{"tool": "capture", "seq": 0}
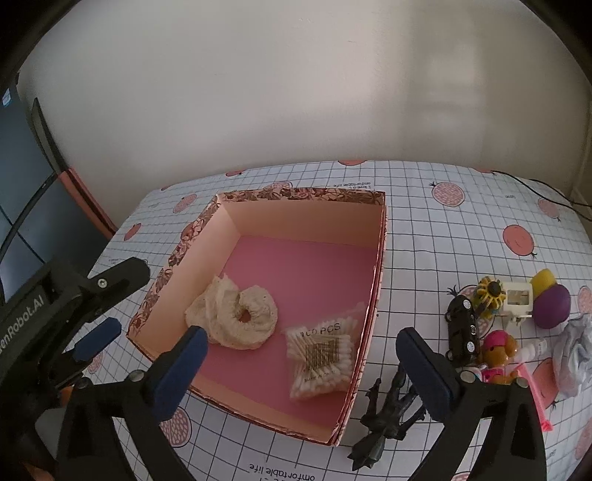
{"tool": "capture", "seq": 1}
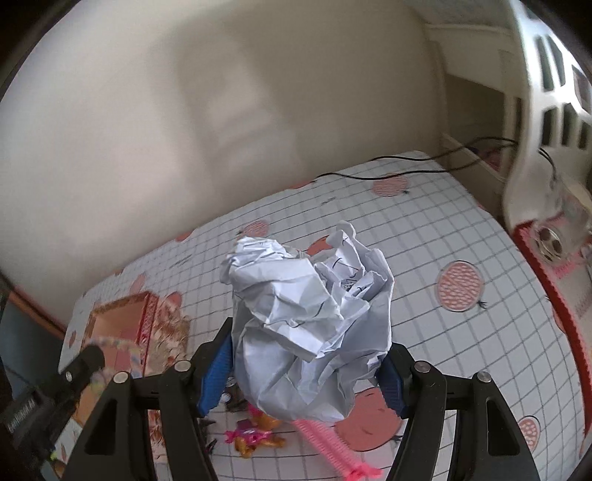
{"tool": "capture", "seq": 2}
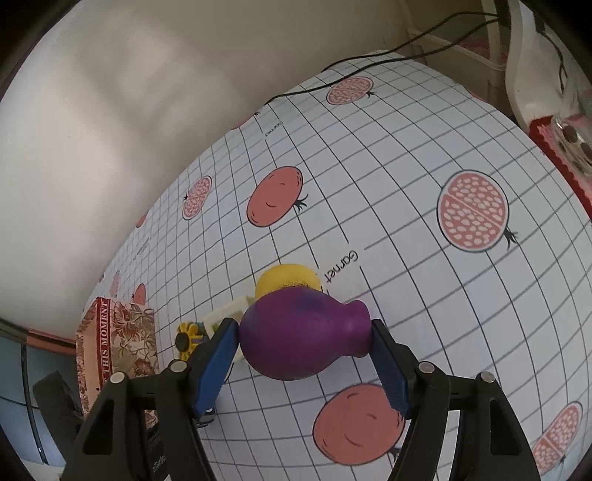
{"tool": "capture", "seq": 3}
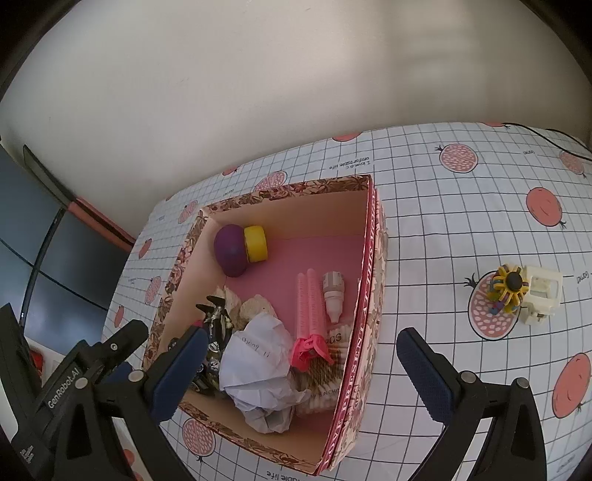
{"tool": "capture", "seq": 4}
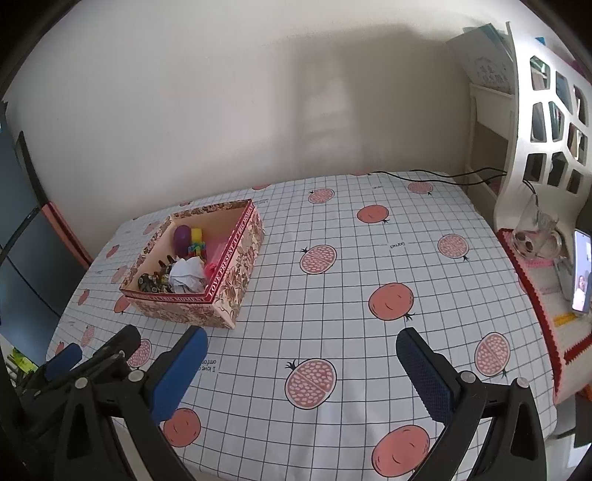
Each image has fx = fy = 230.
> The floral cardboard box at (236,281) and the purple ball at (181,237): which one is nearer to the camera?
floral cardboard box
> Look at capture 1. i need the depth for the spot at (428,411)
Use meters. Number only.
0.047
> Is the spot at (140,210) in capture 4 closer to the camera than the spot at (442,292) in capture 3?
no
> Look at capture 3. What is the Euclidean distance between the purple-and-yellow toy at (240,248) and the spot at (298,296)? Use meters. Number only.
0.101
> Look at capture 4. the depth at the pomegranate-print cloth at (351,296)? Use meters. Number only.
0.323
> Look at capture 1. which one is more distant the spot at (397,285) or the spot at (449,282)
spot at (397,285)
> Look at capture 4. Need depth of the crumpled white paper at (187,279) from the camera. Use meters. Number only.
0.323
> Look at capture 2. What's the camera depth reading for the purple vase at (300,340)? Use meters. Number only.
0.091
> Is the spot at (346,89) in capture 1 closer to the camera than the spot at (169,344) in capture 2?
no
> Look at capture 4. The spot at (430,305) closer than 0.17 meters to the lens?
no
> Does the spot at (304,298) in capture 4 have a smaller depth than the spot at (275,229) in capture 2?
no
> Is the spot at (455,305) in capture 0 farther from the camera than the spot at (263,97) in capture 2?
no
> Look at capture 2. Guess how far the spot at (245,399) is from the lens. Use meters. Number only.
0.164
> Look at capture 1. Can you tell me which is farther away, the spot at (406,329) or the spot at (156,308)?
spot at (156,308)
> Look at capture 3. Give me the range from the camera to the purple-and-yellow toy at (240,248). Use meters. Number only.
0.274
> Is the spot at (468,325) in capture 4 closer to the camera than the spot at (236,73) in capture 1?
yes
